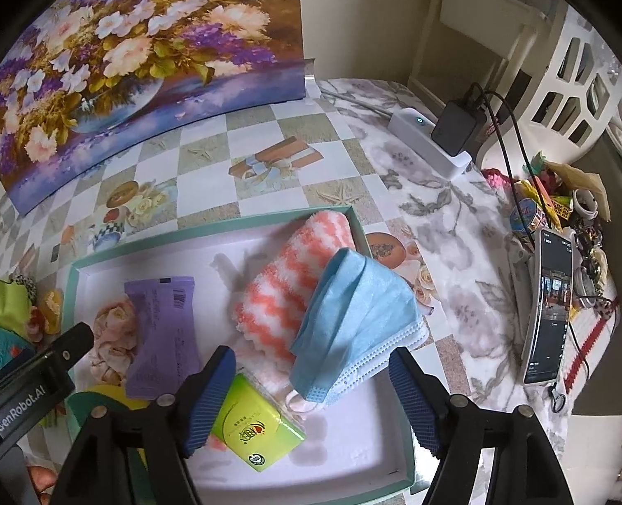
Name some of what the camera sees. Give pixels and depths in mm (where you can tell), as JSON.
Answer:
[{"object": "floral cloth", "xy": [114, 337], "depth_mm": 151}, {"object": "phone", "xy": [548, 308]}, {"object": "purple packet", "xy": [163, 329], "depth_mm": 157}, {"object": "glossy green tissue pack", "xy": [256, 432], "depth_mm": 128}, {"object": "mask", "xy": [355, 316], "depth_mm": 126}, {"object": "towel", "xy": [281, 279], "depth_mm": 165}]

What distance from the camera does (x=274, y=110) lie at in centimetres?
32.1

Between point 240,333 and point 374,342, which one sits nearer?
point 374,342

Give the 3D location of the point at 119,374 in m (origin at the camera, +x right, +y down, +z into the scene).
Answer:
(-0.155, 0.092, 0.142)

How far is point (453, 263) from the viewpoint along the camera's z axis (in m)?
0.228

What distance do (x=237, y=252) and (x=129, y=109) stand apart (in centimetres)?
29.4

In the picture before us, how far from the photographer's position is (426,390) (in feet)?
0.236

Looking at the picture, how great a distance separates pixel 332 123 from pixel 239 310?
10.53 inches

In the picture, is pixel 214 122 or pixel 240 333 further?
pixel 214 122

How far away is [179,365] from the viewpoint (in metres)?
0.148

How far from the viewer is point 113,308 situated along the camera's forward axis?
0.172 m

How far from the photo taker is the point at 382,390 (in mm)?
170

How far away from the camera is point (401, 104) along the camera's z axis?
357 millimetres

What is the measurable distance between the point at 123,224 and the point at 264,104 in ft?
0.839

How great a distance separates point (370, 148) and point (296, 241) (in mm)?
191

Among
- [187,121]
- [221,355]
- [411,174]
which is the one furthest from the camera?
[187,121]

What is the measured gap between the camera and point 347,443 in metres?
0.152

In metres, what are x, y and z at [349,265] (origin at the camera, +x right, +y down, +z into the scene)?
(0.020, 0.006, 0.129)
